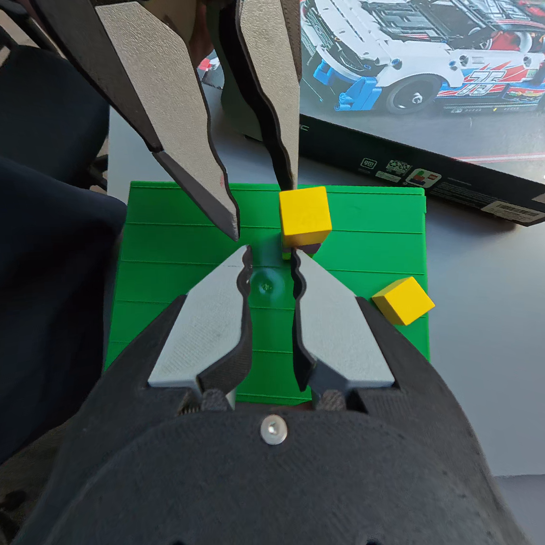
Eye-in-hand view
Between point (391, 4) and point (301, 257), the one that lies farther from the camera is point (391, 4).
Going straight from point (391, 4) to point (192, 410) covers 42.1 cm.
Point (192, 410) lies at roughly 6.3 cm from the camera.
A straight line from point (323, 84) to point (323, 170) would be 9.1 cm long.
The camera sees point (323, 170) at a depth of 31.1 cm.
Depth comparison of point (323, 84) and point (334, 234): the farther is point (323, 84).
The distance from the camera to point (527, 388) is 26.5 cm.
